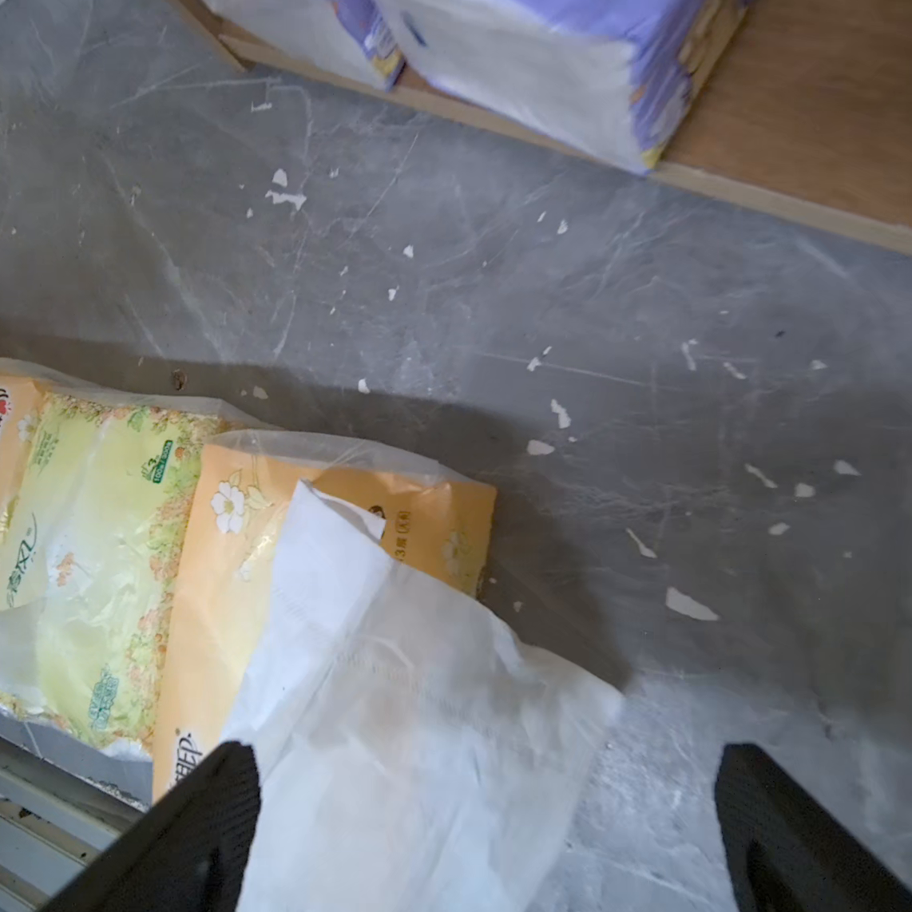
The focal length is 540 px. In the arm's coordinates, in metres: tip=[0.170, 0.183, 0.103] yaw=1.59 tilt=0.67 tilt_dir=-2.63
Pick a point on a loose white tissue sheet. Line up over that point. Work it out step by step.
Loose white tissue sheet: at (408, 731)
Going straight down, the gripper lands at: (581, 655)
Error right in the picture ~ -0.037 m
Error up in the picture ~ -0.011 m
Picture right, in the arm's axes = (cos(yaw), sin(yaw)) = (cos(1.59), sin(1.59)) = (-0.019, 1.000)
Picture up, in the arm's axes = (-sin(yaw), cos(yaw)) = (-1.000, -0.019)
Move = error right * picture right + error up * picture up = -0.037 * (-0.019, 1.000) + (-0.011) * (-1.000, -0.019) = (0.012, -0.037) m
Goal = tip + move = (0.170, 0.183) + (0.012, -0.037) = (0.182, 0.146) m
Distance to move = sqrt(0.012**2 + (-0.037)**2) = 0.039 m
Lined up before the move (within 0.02 m)? 0.039 >= 0.02, so no
